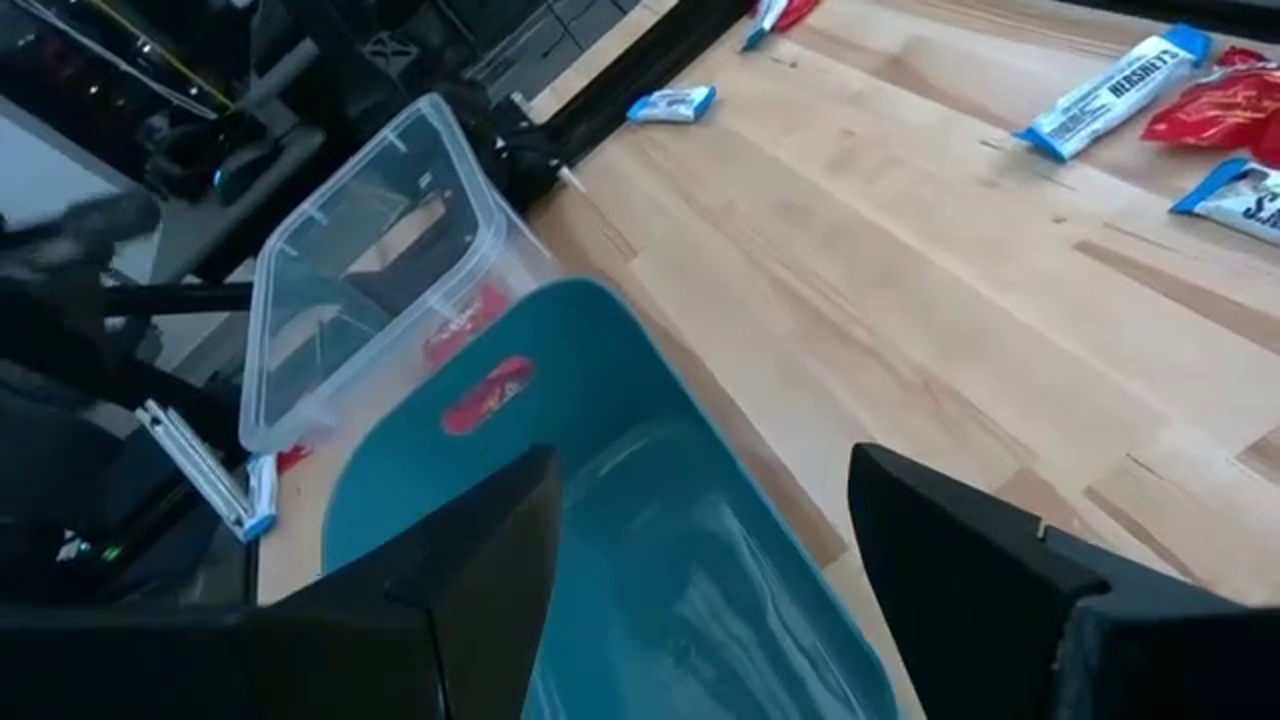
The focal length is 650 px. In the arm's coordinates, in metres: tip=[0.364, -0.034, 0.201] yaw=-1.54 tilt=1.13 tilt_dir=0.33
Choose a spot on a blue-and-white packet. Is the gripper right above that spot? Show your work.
Blue-and-white packet: pixel (1171, 53)
Spot straight below the gripper: (970, 706)
Error right in the image: about 0.183 m
Error up in the image: about 0.274 m
Image right, in the arm's axes = (cos(yaw), sin(yaw)) = (cos(-1.54), sin(-1.54)) = (0.031, -1.000)
Image up, in the arm's axes = (-sin(yaw), cos(yaw)) = (1.000, 0.031)
Move = error right * image right + error up * image up = 0.183 * (0.031, -1.000) + 0.274 * (1.000, 0.031) = (0.280, -0.175) m
New position = tip + move = (0.364, -0.034) + (0.280, -0.175) = (0.644, -0.209) m
Distance to move = sqrt(0.280^2 + (-0.175)^2) = 0.330 m
Lined up (within 0.02 m)? 0.330 >= 0.02, so no
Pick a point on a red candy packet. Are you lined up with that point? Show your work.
Red candy packet: pixel (1225, 119)
Spot straight below the gripper: (970, 706)
Error right in the image: about 0.182 m
Error up in the image: about 0.224 m
Image right, in the arm's axes = (cos(yaw), sin(yaw)) = (cos(-1.54), sin(-1.54)) = (0.031, -1.000)
Image up, in the arm's axes = (-sin(yaw), cos(yaw)) = (1.000, 0.031)
Move = error right * image right + error up * image up = 0.182 * (0.031, -1.000) + 0.224 * (1.000, 0.031) = (0.230, -0.175) m
New position = tip + move = (0.364, -0.034) + (0.230, -0.175) = (0.594, -0.209) m
Distance to move = sqrt(0.230^2 + (-0.175)^2) = 0.289 m
Lined up (within 0.02 m)? 0.289 >= 0.02, so no
